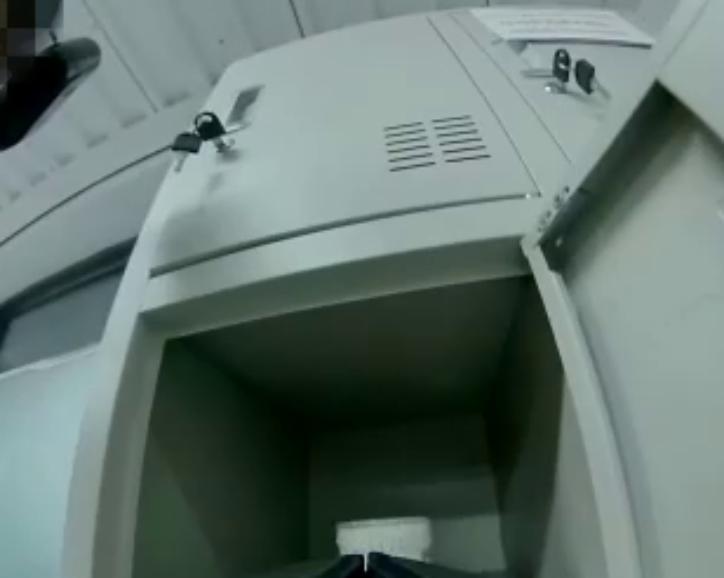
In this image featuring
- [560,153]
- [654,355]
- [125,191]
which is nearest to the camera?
[654,355]

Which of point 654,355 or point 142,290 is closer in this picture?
point 654,355

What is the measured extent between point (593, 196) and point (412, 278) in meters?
0.10

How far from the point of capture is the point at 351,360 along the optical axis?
1.101 ft

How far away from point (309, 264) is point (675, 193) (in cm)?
17.4

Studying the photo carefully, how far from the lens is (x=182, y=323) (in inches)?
8.76

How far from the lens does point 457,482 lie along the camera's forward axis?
1.493 feet

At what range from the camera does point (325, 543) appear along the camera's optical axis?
43.3 centimetres

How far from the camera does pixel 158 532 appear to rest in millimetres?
197

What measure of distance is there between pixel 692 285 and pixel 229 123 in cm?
38.5

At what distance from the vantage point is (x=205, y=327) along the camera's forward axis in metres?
0.22

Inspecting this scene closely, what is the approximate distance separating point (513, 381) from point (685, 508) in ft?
0.81

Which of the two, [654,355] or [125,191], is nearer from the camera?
[654,355]

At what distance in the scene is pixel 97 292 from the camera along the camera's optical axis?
1.60m

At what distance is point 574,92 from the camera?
26.5 centimetres

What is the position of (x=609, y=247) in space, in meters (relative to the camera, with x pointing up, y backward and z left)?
(0.023, -0.142, -0.109)

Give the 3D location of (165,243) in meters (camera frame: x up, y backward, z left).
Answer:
(0.038, -0.250, 0.144)

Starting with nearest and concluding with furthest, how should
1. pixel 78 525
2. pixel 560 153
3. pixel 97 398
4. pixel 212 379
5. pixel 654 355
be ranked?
pixel 654 355 < pixel 78 525 < pixel 97 398 < pixel 560 153 < pixel 212 379

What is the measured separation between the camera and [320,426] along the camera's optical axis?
1.665 feet

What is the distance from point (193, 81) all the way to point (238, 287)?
169.2cm

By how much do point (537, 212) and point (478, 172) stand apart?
4.9 centimetres

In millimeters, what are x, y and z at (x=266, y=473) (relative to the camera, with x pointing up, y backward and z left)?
(-215, -377, 116)

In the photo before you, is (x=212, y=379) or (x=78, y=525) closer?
(x=78, y=525)
